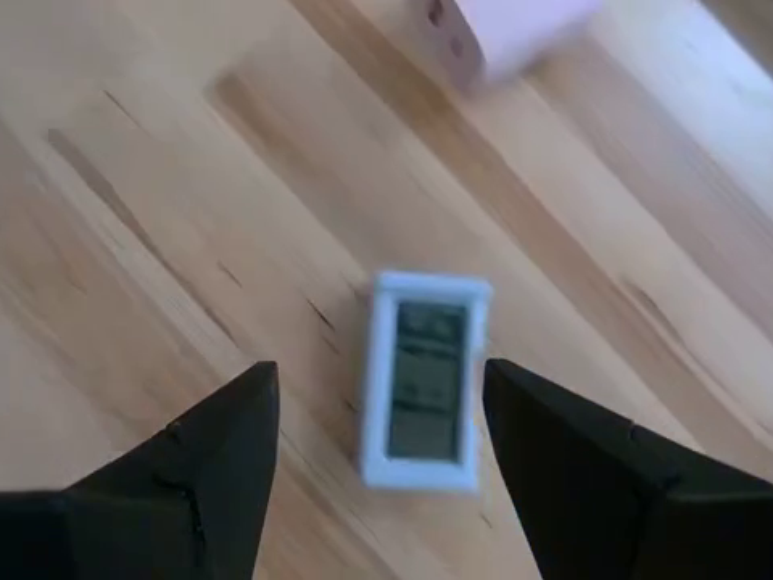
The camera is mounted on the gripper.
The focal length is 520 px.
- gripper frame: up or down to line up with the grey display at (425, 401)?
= down
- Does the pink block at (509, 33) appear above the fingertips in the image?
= yes
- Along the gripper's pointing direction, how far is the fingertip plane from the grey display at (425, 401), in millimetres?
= 34
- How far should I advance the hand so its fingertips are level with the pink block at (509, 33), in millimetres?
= 71
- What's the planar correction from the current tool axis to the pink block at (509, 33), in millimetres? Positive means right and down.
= (38, -72)
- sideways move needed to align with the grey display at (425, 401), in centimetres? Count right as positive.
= 1.3
